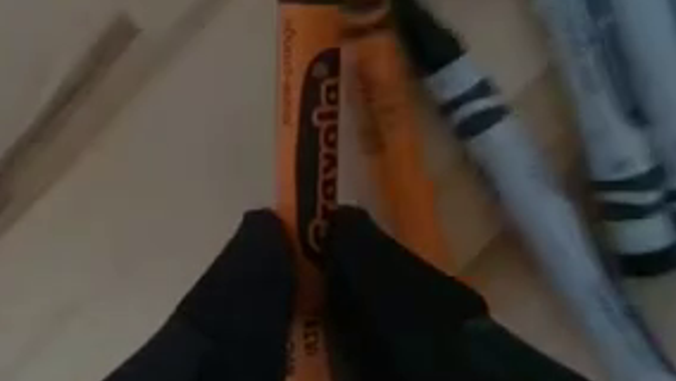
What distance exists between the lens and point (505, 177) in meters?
0.120

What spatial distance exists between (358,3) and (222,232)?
0.043 m

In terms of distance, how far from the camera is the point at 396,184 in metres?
0.118

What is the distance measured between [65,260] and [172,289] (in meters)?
0.019

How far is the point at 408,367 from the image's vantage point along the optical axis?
2.79 inches

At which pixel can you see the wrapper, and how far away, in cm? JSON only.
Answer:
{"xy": [310, 163], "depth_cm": 10.0}

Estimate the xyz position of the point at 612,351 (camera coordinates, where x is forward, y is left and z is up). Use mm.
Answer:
(126, -42, -24)

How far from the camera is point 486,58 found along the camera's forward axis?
12.1 cm

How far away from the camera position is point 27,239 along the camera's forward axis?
4.98 inches

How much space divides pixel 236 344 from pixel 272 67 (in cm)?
6.2

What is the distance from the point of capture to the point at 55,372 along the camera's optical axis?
0.131 m

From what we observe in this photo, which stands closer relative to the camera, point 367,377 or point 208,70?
point 367,377

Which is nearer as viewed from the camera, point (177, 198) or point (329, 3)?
point (329, 3)

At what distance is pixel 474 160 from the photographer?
0.398 feet

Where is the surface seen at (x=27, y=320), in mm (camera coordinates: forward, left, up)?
(129, 53, -22)

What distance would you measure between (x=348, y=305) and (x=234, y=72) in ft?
0.160

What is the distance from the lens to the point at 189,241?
127 millimetres
